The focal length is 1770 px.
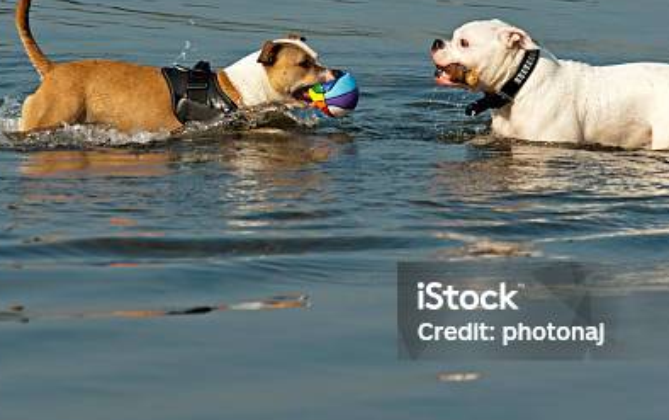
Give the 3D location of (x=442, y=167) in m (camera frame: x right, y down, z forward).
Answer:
(0.63, -0.25, 10.32)

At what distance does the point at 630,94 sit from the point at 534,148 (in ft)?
2.19

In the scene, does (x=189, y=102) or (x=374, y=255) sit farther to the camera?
(x=189, y=102)

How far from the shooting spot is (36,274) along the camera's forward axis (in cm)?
719

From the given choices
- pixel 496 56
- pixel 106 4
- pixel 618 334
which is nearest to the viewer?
pixel 618 334

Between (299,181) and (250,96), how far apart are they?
1695mm

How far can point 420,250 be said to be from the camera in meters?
7.96

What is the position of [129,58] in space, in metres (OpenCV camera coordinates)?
(-1.67, -1.23, 14.41)

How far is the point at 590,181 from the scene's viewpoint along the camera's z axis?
9.78 meters

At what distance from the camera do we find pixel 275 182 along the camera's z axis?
9542 mm

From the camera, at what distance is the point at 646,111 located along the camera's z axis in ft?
35.3

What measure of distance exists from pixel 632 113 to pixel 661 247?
2.73 meters

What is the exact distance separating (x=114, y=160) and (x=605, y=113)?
3.00 metres

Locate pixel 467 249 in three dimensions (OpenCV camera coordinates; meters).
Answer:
(0.60, 0.18, 8.00)

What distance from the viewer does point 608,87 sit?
10.8 m

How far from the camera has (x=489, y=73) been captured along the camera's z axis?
34.9 feet

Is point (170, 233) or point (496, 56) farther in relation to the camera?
point (496, 56)

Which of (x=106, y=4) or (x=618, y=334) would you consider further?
(x=106, y=4)

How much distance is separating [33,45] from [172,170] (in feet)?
4.57

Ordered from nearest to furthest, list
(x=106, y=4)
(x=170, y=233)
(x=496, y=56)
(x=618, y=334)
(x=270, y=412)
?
(x=270, y=412)
(x=618, y=334)
(x=170, y=233)
(x=496, y=56)
(x=106, y=4)

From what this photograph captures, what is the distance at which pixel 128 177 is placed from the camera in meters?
9.47

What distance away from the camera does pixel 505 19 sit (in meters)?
16.7

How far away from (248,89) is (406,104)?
177 cm
